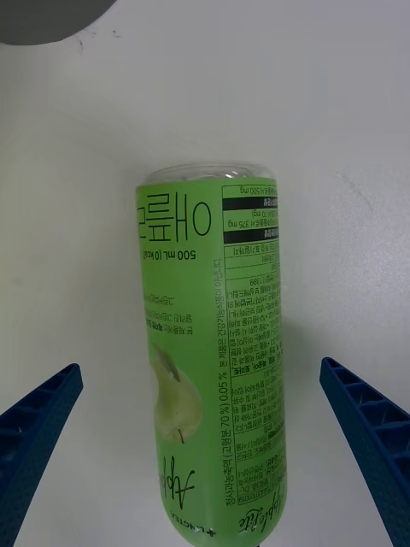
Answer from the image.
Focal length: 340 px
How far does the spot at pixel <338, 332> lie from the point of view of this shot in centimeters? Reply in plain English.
About 17.7 cm.
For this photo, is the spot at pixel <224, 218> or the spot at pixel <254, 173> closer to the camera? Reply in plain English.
The spot at pixel <224, 218> is closest.
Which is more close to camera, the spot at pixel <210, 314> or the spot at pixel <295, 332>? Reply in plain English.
The spot at pixel <210, 314>, I think.
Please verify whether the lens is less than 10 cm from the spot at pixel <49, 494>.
No
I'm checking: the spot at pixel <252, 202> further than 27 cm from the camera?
No
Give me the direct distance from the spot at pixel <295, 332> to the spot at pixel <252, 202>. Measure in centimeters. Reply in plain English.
It's about 8.6 cm.
